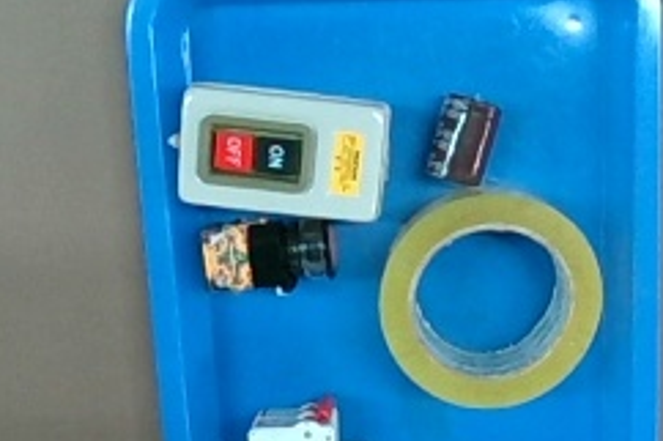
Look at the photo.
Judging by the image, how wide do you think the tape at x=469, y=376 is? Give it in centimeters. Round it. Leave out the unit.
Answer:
11
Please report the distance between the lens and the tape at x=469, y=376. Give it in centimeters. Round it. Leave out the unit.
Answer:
54
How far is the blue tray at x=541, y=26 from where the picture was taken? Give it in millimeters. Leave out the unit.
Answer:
546
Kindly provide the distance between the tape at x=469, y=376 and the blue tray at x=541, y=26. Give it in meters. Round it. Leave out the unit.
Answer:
0.18
